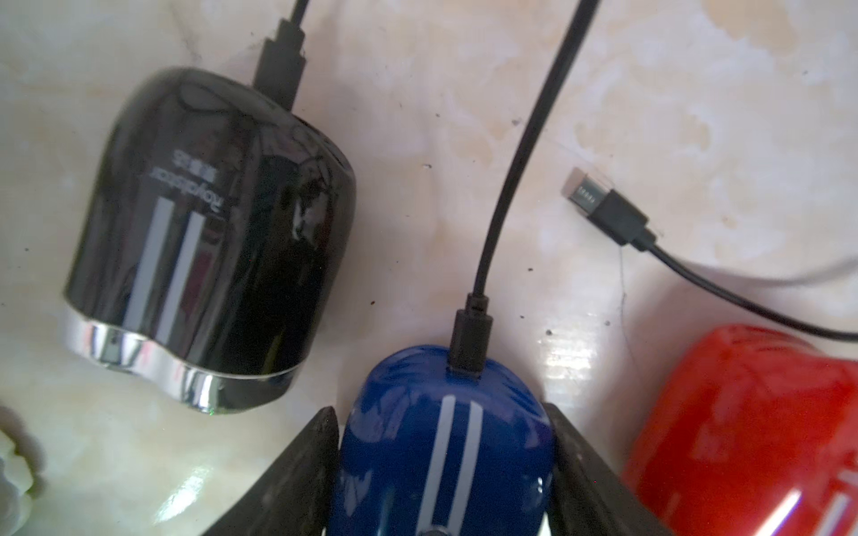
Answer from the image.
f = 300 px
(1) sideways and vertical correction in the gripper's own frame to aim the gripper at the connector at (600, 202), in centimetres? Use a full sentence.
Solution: Aligning the claw with the connector at (600, 202) in the tool frame takes 4.7 centimetres right and 6.4 centimetres up.
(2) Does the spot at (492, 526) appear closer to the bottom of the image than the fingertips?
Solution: Yes.
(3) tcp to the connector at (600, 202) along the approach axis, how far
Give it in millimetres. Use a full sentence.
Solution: The fingertips would draw level with the connector at (600, 202) after a forward move of 19 millimetres.
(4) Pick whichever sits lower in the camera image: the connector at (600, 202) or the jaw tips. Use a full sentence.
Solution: In the camera image, the jaw tips appear lower than the connector at (600, 202).
